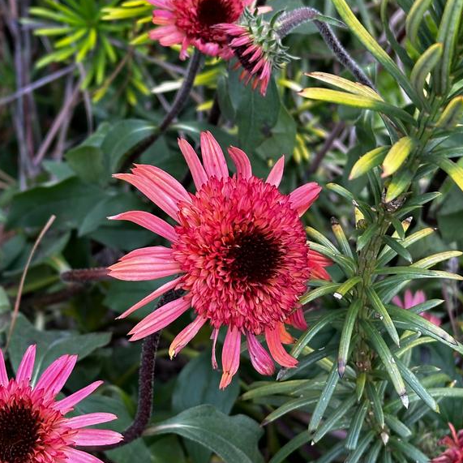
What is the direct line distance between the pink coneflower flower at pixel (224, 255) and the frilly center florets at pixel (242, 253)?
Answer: 0.6cm.
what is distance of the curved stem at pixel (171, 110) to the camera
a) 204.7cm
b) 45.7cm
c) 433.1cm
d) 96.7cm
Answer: b
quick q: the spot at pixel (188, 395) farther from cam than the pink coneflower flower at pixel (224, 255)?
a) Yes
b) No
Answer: a
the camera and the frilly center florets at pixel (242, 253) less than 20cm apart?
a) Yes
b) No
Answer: b
